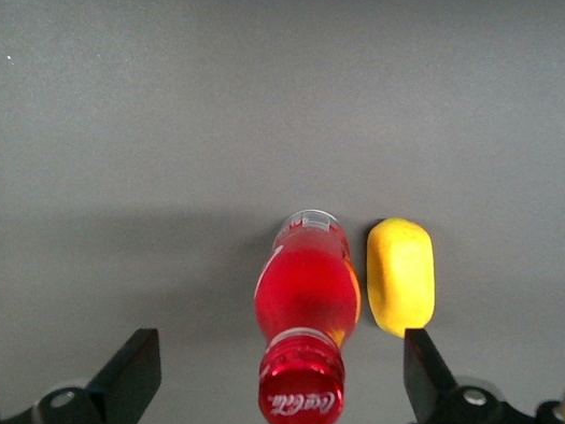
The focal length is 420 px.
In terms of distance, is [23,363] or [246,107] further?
[23,363]

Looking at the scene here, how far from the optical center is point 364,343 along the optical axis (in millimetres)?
320

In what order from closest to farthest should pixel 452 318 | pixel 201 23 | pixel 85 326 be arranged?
pixel 201 23 < pixel 452 318 < pixel 85 326

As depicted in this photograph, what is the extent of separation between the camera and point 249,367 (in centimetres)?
33.1

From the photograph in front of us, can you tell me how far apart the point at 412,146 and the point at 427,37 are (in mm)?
76

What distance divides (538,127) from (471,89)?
0.055 meters

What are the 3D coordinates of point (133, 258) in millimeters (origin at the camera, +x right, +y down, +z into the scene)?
(-112, 35, 322)

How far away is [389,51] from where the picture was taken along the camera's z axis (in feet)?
0.920

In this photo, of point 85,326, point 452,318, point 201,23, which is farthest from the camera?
point 85,326

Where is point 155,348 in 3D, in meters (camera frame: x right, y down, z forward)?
(-0.042, 0.045, 0.142)

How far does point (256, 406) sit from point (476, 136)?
0.266m

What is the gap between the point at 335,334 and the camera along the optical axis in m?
0.156

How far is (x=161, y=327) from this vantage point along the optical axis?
330mm

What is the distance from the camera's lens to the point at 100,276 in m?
0.326

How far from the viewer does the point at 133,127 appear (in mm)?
304

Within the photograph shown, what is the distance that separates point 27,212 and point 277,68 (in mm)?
217

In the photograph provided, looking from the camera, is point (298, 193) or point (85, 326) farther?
point (85, 326)

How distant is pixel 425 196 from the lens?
29.6 centimetres

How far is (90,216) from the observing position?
318 millimetres

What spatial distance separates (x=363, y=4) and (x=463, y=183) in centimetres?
14.5

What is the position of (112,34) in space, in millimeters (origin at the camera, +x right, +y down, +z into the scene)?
(-120, -126, 293)

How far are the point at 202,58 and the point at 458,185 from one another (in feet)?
0.671
